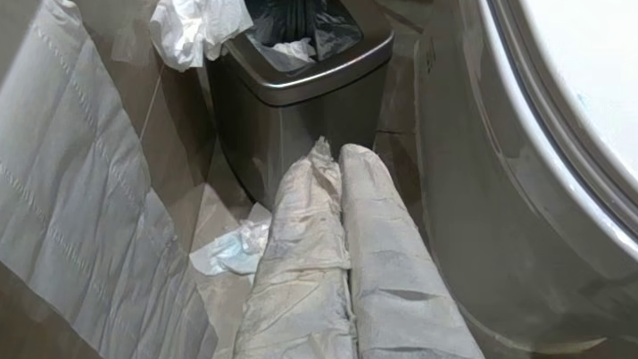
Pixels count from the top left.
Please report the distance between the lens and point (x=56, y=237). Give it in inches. 9
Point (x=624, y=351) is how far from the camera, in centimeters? 73
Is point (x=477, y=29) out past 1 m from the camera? No
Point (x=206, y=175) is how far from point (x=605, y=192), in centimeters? 63
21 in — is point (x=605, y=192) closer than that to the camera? Yes
